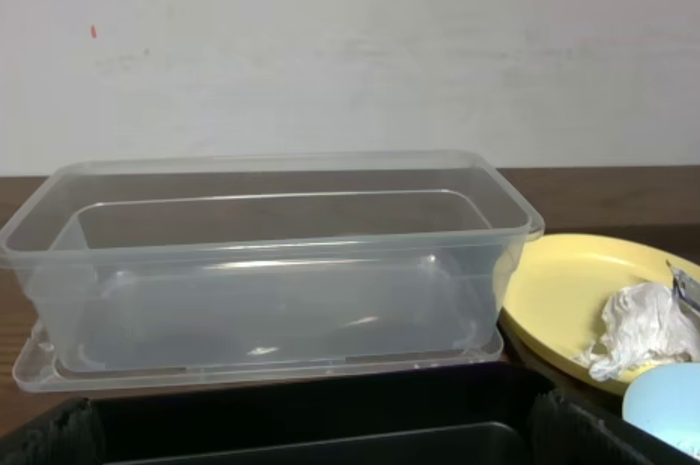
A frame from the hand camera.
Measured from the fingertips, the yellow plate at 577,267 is 39.7 centimetres away.
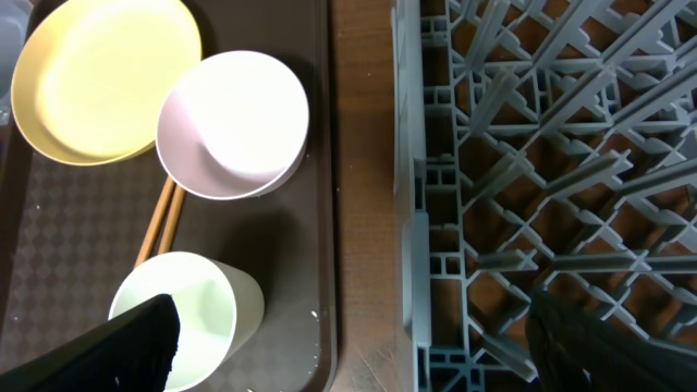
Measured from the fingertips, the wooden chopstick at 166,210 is 25.2 centimetres away.
